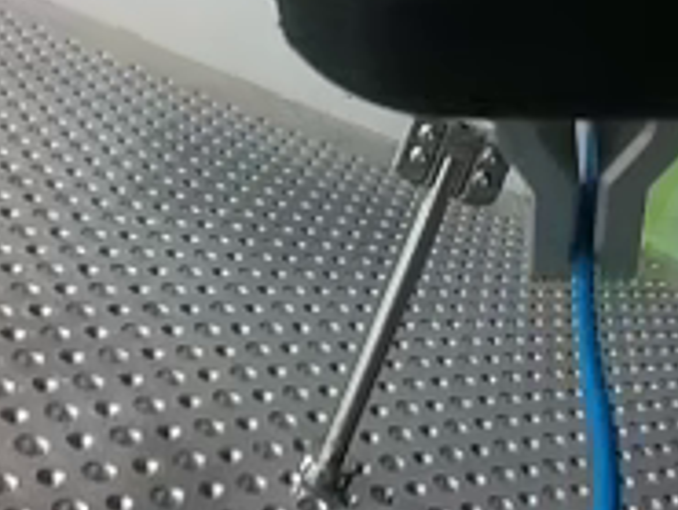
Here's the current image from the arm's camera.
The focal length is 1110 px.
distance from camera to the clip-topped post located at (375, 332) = 0.34 m
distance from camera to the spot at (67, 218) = 0.47 m
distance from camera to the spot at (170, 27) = 1.20 m
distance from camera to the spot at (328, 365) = 0.43 m
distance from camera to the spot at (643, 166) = 0.15 m
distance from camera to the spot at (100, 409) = 0.36 m
